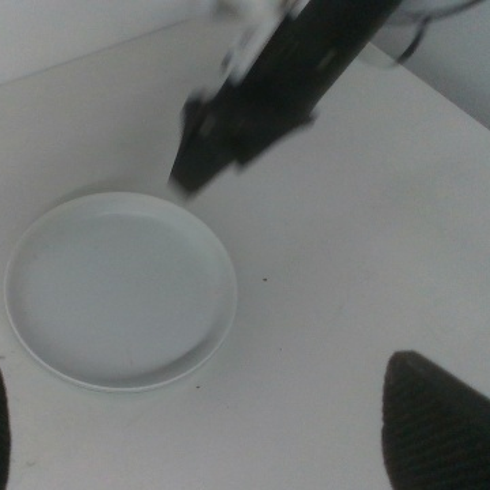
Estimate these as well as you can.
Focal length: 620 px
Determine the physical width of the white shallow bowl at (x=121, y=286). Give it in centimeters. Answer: 19.6 cm
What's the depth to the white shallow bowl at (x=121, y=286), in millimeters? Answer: 544 mm
